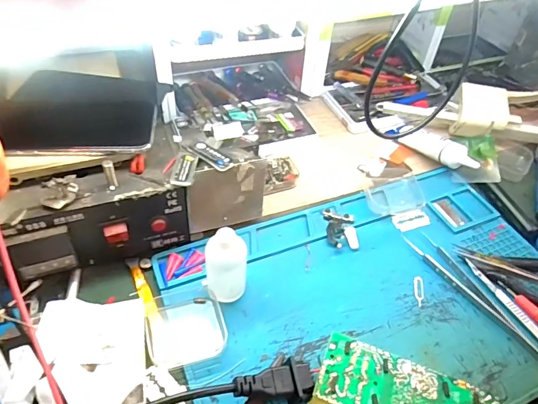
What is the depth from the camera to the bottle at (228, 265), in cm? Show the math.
Opposite edges: (225, 226), (225, 303)
Actual span parallel to the image plane ≈ 6.6 cm
Apparent span = 303 - 226 = 77 px
Focal length ≈ 410 px
Depth = focal length × actual span / apparent span = 410 × 6.6 / 77 = 35.1 cm
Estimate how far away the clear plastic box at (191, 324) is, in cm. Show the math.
Opposite edges: (146, 339), (224, 319)
Actual span parallel to the image plane ≈ 7.0 cm
Apparent span = √((224 - 146)² + (339 - 319)²) = 81 px
Depth = focal length × actual span / apparent span = 410 × 7.0 / 81 = 35.4 cm
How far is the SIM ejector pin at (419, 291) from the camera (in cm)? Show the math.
Opposite edges: (417, 276), (420, 307)
Actual span parallel to the image plane ≈ 3.0 cm
Apparent span = √((420 - 417)² + (307 - 276)²) = 31 px
Depth = focal length × actual span / apparent span = 410 × 3.0 / 31 = 39.7 cm
